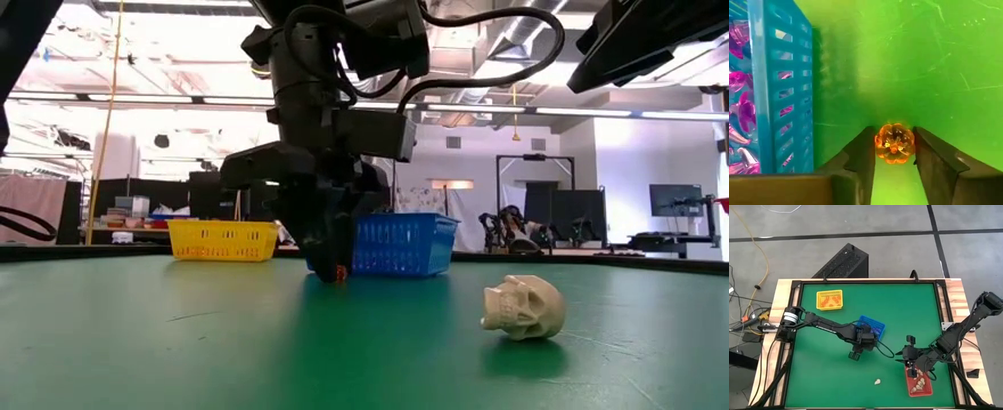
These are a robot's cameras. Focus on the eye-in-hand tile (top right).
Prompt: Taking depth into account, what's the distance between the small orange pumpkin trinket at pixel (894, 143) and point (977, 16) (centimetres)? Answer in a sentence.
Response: The small orange pumpkin trinket at pixel (894, 143) and point (977, 16) sit about 7.7cm from each other.

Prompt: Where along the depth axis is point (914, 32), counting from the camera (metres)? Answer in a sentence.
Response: Along the camera's viewing axis, point (914, 32) is 0.095m out.

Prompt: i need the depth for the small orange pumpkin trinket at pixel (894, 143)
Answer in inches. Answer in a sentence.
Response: The distance from the camera to the small orange pumpkin trinket at pixel (894, 143) is 3.8in.

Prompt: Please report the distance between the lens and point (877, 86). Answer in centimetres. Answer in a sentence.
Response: Point (877, 86) is at a depth of 10.3cm.

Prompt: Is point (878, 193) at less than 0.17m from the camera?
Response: Yep

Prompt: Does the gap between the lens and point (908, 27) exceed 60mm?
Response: Yep

